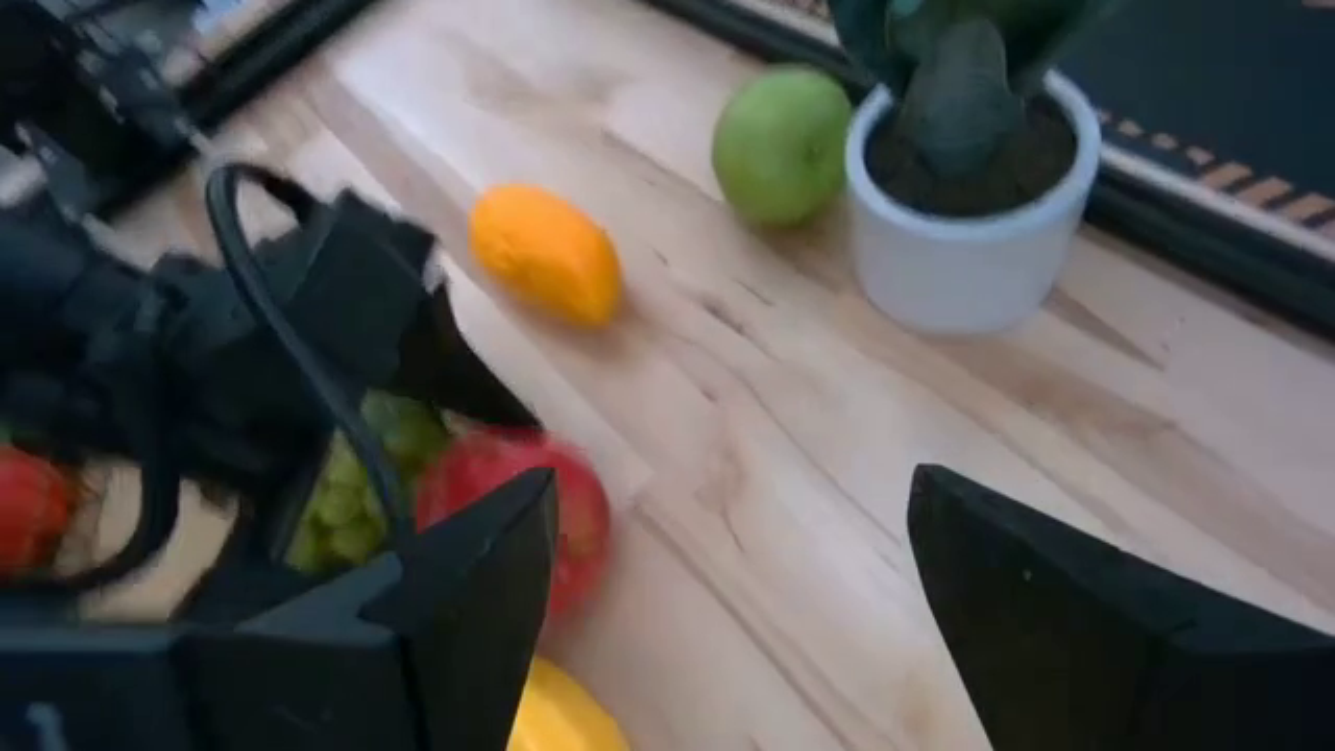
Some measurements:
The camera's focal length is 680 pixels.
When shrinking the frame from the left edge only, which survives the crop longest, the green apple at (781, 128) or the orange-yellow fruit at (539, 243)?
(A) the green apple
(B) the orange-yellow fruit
(A) the green apple

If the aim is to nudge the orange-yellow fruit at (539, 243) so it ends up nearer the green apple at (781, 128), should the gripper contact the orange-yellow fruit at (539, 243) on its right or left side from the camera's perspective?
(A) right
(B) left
(B) left

